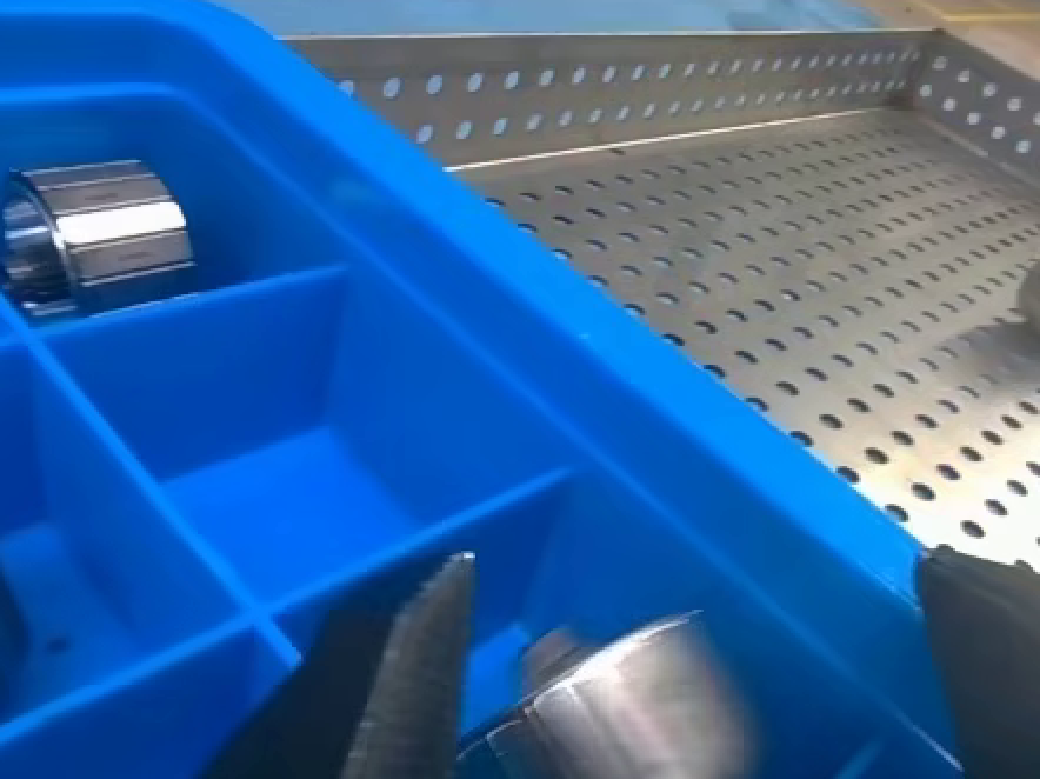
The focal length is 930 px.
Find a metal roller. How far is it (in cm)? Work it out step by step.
Location: (92, 236)
Opposite edges: (2, 249), (184, 225)
Size in the image = √((184 − 2)² + (249 − 225)²) = 184 px
Real size ≈ 3.0 cm
Distance from the camera = focal length × real size ÷ size in the image = 930 × 3.0 ÷ 184 = 15.2 cm
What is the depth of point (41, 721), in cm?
8.6
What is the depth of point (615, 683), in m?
0.11
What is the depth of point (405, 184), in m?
0.14
